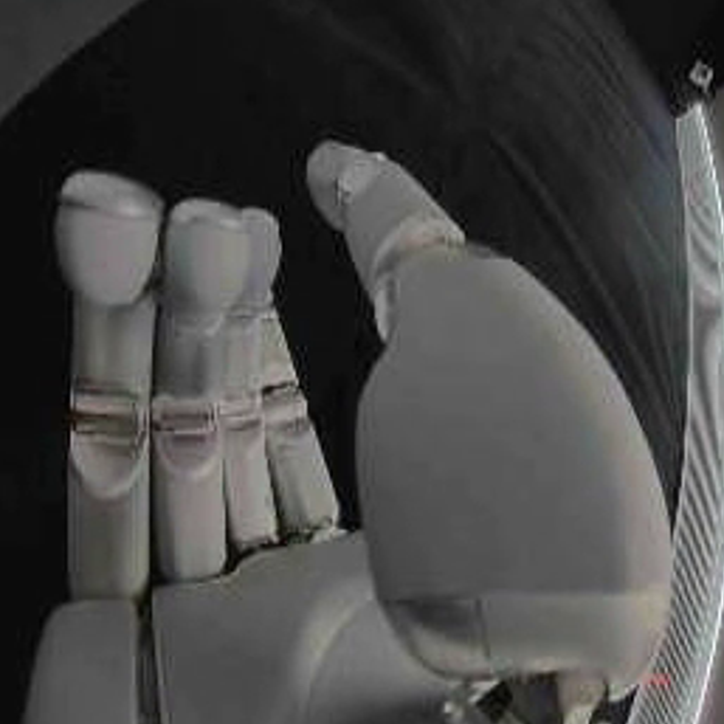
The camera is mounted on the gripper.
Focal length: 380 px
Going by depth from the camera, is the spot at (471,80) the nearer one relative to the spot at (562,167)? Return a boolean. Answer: True
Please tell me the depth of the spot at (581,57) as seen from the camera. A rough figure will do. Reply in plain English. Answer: It's 134 cm away.
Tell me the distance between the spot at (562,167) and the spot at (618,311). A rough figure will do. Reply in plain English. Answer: They're about 45 cm apart.
